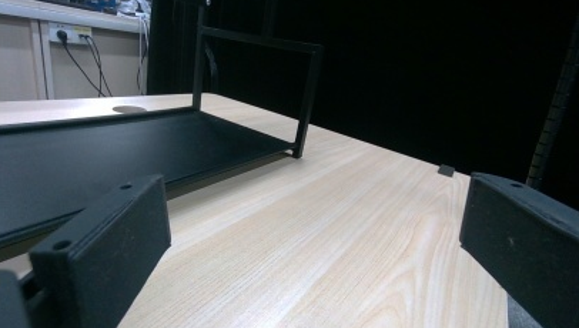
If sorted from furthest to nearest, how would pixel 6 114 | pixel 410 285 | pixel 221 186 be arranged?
pixel 6 114, pixel 221 186, pixel 410 285

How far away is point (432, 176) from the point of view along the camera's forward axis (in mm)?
455

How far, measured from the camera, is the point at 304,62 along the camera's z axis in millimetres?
1233

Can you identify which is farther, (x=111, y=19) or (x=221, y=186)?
(x=111, y=19)

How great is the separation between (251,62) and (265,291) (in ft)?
4.226

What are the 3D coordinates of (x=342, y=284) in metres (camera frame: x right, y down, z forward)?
(0.038, 0.085, 0.218)

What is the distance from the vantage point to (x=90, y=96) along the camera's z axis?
157.4cm

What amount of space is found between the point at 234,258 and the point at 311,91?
0.746 ft

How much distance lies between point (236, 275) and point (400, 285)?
0.389 ft

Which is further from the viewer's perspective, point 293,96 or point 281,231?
point 293,96

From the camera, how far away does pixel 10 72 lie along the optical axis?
1288 mm

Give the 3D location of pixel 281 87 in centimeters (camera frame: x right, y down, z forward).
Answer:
(-3.3, -32.2, 130.4)

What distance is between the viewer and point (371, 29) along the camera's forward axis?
43.49 inches

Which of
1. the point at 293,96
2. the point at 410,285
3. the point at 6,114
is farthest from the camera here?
the point at 293,96

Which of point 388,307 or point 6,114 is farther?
point 6,114

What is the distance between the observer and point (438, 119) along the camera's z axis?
3.338 ft

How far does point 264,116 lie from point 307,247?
15.48 inches

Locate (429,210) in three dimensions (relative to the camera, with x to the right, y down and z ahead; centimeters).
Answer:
(16.0, 5.3, 35.2)

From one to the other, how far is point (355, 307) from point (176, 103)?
21.06 inches

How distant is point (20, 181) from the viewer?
248 mm

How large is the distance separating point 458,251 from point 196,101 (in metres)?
0.414

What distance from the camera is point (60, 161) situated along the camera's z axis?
286mm

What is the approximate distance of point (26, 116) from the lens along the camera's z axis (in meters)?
0.419
